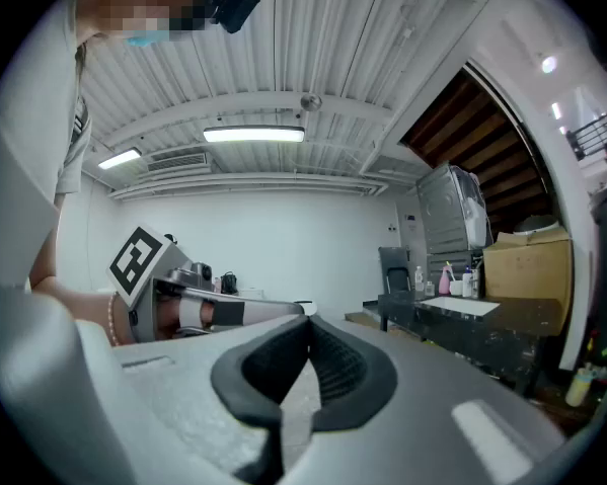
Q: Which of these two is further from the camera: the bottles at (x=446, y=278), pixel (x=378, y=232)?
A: The farther one is pixel (x=378, y=232).
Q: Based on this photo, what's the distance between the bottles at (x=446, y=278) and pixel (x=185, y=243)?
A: Approximately 3.66 metres.
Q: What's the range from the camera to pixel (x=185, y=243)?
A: The camera is 2.51 metres from pixel (x=185, y=243).
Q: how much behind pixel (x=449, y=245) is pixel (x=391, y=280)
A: About 1.42 metres.
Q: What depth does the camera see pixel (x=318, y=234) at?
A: Somewhere near 2.75 metres.
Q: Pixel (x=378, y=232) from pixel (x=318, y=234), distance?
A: Around 1.24 metres.
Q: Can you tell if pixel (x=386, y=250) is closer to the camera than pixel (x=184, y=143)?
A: No
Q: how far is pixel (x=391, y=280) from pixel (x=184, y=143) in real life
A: Roughly 4.21 metres in a straight line.
